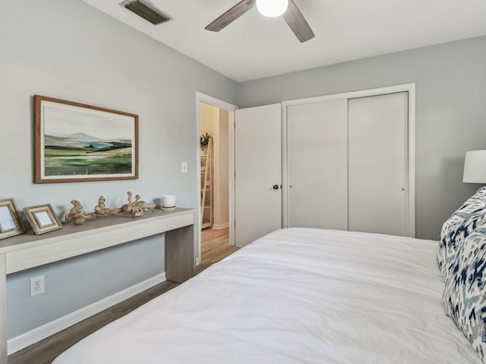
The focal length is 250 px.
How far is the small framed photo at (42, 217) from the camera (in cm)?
160.4
